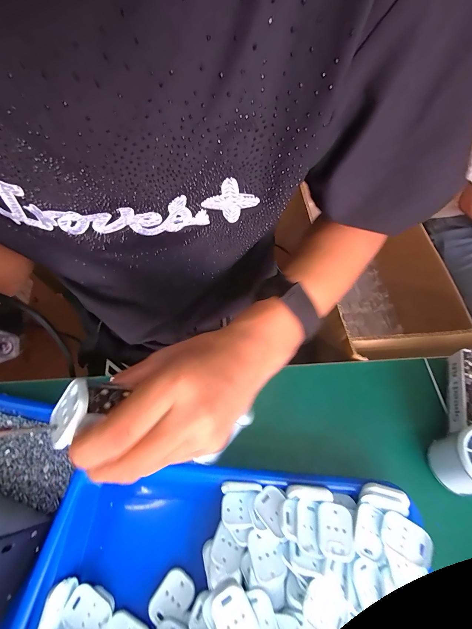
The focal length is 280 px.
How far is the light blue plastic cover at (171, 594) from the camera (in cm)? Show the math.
Opposite edges: (178, 568), (158, 627)
True size ≈ 5.6 cm
Size in pixels = sqrt((178 - 158)^2 + (627 - 568)^2) = 62 px
Depth = focal length * true size / size in pixels = 280 * 5.6 / 62 = 25.3 cm
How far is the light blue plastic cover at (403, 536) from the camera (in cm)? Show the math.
Opposite edges: (382, 523), (432, 556)
True size ≈ 5.3 cm
Size in pixels = sqrt((432 - 382)^2 + (556 - 523)^2) = 60 px
Depth = focal length * true size / size in pixels = 280 * 5.3 / 60 = 24.7 cm
